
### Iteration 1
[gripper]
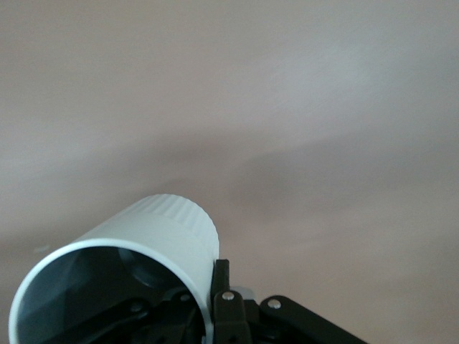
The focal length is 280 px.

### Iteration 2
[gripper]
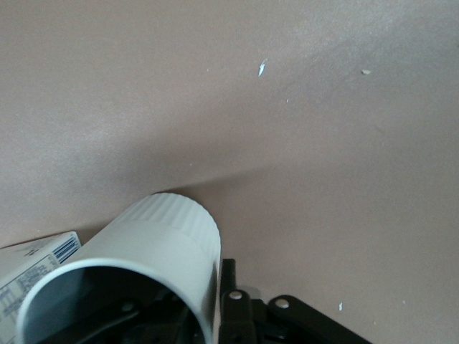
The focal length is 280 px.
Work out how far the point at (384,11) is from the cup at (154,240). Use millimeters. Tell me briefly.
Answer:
Looks like 179 millimetres.
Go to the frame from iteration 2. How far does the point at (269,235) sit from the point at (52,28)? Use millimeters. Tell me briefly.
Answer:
195 millimetres
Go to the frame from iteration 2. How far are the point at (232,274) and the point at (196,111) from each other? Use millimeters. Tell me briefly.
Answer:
I'd say 102 millimetres.
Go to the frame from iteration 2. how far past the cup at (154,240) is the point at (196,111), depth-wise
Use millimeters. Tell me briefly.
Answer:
My estimate is 54 millimetres.
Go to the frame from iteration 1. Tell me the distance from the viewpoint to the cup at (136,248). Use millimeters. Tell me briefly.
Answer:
Approximately 112 millimetres.
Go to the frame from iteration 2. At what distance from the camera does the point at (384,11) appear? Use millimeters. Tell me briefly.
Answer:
That's 160 millimetres.
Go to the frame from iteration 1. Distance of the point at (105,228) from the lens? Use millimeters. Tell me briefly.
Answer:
Depth: 125 millimetres.
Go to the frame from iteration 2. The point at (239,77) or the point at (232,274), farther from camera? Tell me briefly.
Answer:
The point at (239,77) sits farther back.
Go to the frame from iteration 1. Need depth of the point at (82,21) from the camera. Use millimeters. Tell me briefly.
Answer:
Looks like 285 millimetres.
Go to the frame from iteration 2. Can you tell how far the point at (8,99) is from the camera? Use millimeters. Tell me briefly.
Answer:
The camera is 184 millimetres from the point at (8,99).
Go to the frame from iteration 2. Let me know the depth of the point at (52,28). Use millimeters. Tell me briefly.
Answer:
I'd estimate 171 millimetres.
